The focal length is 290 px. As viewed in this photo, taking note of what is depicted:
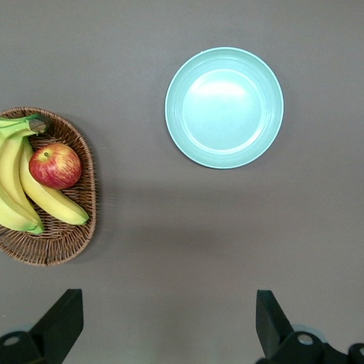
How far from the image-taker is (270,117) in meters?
0.498

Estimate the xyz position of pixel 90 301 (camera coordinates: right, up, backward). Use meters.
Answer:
(-0.181, -0.237, -0.582)

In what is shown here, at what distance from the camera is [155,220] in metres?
0.549

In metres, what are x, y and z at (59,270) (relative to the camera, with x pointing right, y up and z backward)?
(-0.237, -0.171, -0.571)

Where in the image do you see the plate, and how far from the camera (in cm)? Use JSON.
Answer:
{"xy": [224, 107], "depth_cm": 50.5}

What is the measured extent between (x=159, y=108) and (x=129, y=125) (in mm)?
60

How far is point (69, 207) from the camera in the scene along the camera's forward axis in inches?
19.75

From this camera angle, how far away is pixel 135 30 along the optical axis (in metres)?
0.490

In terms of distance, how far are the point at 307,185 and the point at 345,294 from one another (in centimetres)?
24.0

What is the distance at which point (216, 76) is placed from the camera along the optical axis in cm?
49.6

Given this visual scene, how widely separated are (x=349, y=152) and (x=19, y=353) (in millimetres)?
565

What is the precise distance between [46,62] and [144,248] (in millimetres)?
369

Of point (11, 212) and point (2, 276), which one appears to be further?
point (2, 276)

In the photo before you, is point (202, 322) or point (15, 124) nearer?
point (15, 124)

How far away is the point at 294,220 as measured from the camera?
545 mm

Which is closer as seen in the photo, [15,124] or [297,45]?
[15,124]

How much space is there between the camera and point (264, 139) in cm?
50.2

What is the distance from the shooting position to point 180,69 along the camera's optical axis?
0.479 metres
